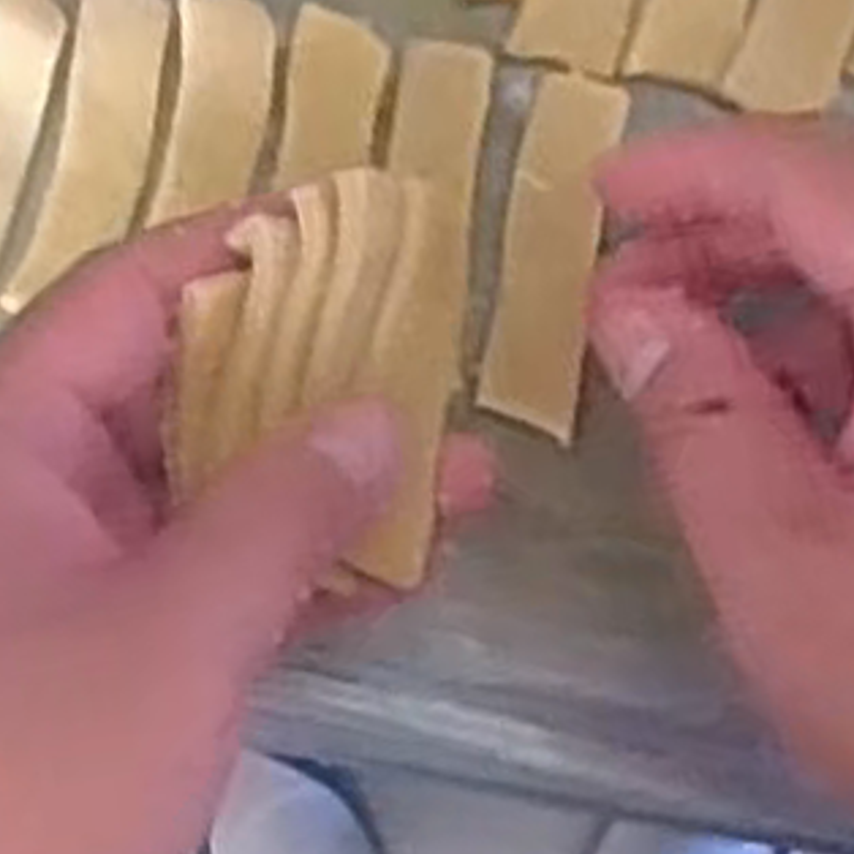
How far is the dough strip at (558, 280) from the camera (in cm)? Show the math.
Edge pixels: (582, 76), (523, 428)
True size ≈ 6.3 cm
Size in the image = √((582 − 523)² + (428 − 76)²) = 357 px
Focal length ≈ 2010 px
Distance = focal length × true size / size in the image = 2010 × 6.3 / 357 = 35.5 cm
